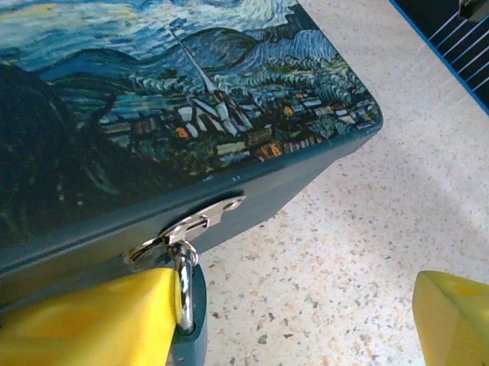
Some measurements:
Q1. How far must the end effector travel sideways and vertically to aim directly at the silver hasp at (192,222)? A rough figure will do. Spell it out.
A1. left by two centimetres / up by two centimetres

Q2. Check the distance from my fingertips to the padlock at (190,328). A rough figure will do. Spell it out.
A2. three centimetres

